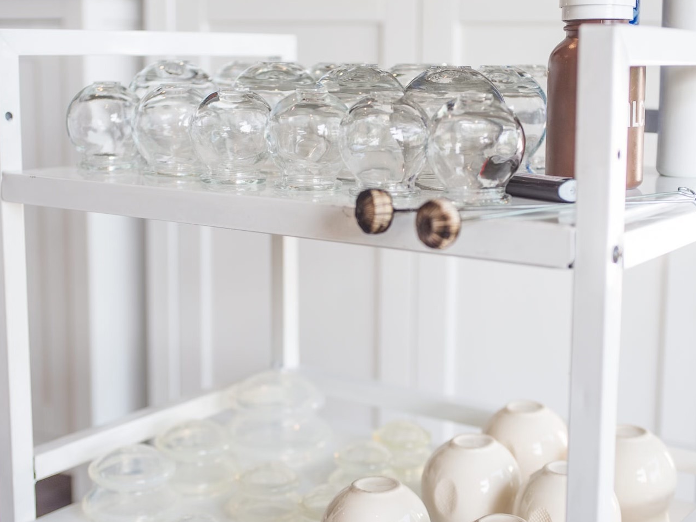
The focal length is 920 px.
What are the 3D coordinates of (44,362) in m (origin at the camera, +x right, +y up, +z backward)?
(-0.63, -0.21, -1.95)

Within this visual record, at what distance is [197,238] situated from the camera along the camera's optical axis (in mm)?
1900

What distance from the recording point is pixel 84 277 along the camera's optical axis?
1.84 m

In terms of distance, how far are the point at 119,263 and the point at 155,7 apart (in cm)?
52

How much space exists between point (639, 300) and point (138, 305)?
1035 millimetres

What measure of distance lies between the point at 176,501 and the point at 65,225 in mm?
932

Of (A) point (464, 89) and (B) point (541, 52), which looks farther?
(B) point (541, 52)

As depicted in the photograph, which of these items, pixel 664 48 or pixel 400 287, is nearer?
pixel 664 48

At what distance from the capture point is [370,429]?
134 centimetres

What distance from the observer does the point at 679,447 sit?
1042 mm

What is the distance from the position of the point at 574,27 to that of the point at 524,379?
988mm

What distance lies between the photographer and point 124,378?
194cm

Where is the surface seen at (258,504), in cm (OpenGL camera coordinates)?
(-10, -27, -105)

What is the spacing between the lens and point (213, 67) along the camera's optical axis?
6.04 ft

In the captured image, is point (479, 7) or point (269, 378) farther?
point (479, 7)

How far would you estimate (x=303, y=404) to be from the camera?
1.29 m

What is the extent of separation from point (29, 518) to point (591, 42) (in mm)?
765

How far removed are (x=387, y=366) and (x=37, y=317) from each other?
741mm

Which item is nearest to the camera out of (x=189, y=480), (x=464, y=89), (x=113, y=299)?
(x=464, y=89)

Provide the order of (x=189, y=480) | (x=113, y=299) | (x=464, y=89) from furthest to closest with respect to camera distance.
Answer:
(x=113, y=299) → (x=189, y=480) → (x=464, y=89)

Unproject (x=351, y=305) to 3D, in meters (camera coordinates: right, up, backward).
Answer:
(0.01, -0.09, -1.79)

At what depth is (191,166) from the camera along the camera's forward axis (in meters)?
0.92

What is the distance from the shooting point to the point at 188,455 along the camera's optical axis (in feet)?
3.76
